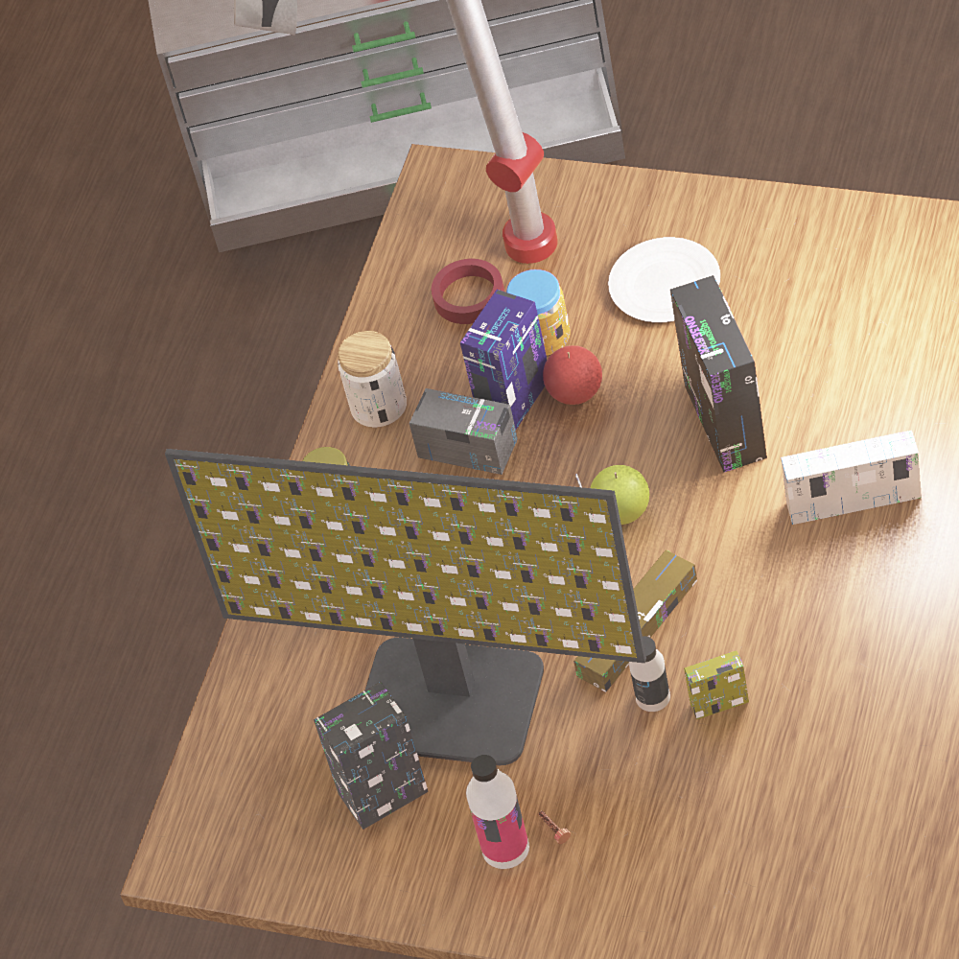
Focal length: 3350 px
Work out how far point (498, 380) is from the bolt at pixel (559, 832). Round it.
Approx. 2 ft.
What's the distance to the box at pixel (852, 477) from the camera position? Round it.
Approx. 14 ft.
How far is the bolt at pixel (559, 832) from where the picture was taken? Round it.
Approx. 13 ft.
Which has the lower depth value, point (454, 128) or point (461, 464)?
Point (461, 464).
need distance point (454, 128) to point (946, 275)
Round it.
Approx. 4 ft.
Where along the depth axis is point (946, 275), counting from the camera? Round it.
Approx. 15 ft.
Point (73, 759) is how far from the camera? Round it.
Approx. 16 ft.
